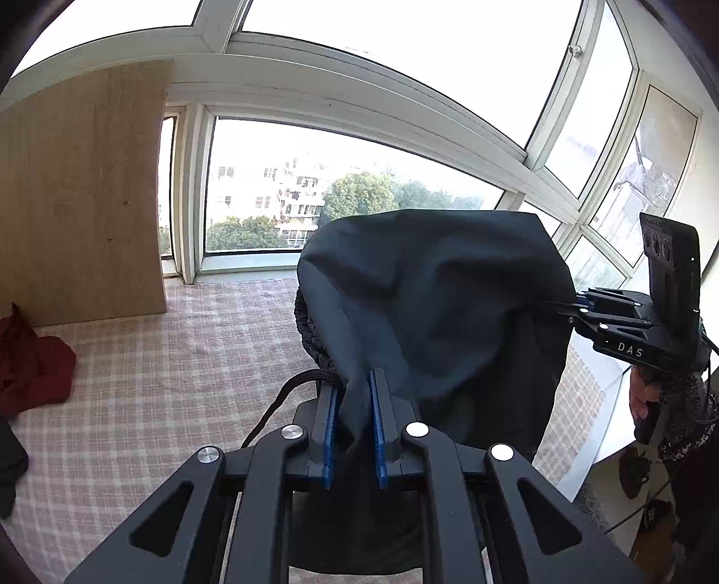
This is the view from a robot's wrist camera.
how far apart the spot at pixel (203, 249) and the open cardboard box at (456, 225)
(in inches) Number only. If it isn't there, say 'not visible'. not visible
Depth comparison between the checked pink cloth at (179, 359) and the spot at pixel (365, 193): which is farther? If it isn't there, say 'not visible'. spot at pixel (365, 193)
What's the distance to the spot at pixel (293, 325) from the camera position? (in inches) Number only. 17.9
